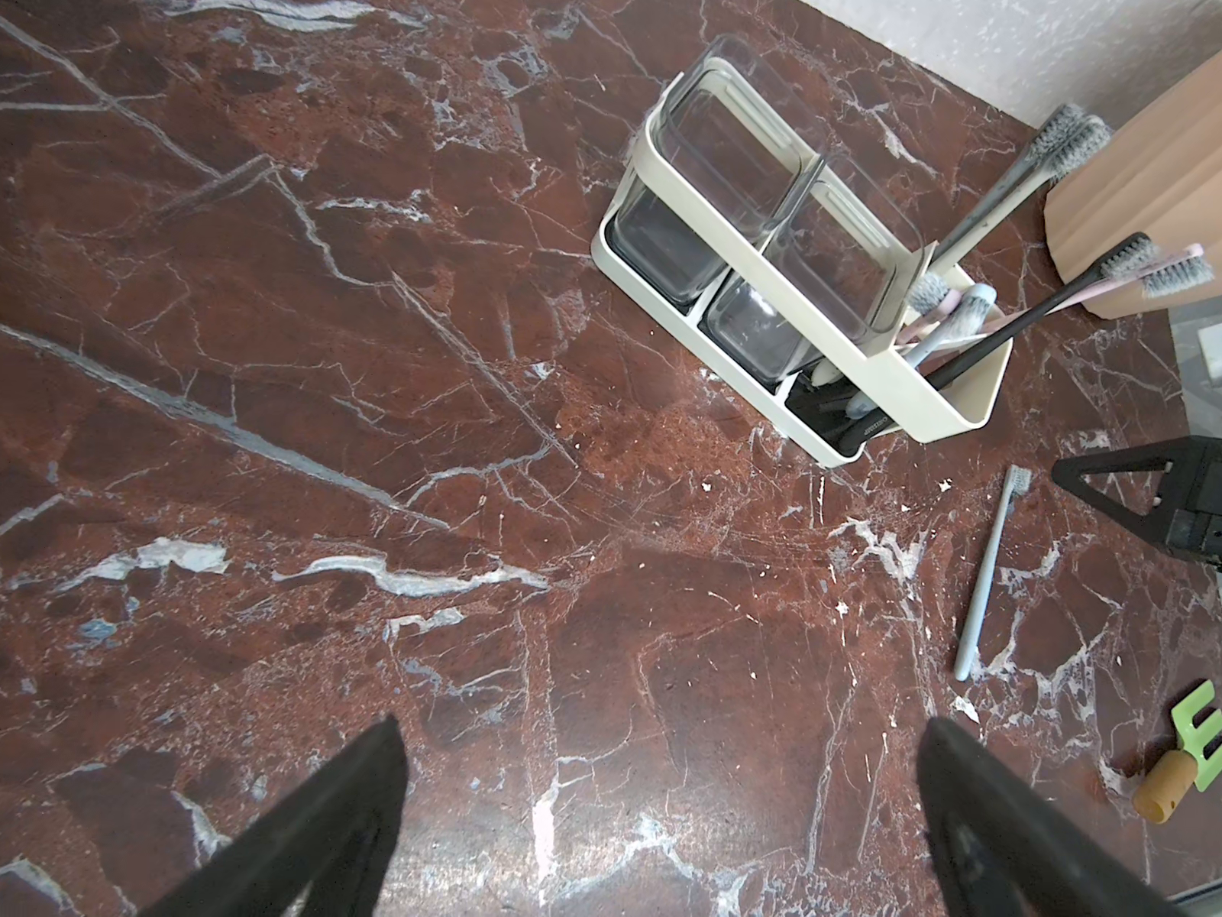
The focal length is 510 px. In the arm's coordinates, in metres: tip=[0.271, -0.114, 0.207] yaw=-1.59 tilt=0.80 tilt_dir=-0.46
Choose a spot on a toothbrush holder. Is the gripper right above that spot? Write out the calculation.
Toothbrush holder: at (932, 396)
Where the gripper would land: (510, 643)
Error right in the image ~ 0.191 m
Error up in the image ~ 0.116 m
Image right, in the arm's axes = (cos(yaw), sin(yaw)) = (cos(-1.59), sin(-1.59)) = (-0.019, -1.000)
Image up, in the arm's axes = (-sin(yaw), cos(yaw)) = (1.000, -0.019)
Move = error right * image right + error up * image up = 0.191 * (-0.019, -1.000) + 0.116 * (1.000, -0.019) = (0.112, -0.193) m
Target = tip + move = (0.271, -0.114) + (0.112, -0.193) = (0.383, -0.307) m
Distance to move = sqrt(0.112**2 + (-0.193)**2) = 0.223 m
Lined up (within 0.02 m)? 0.223 >= 0.02, so no
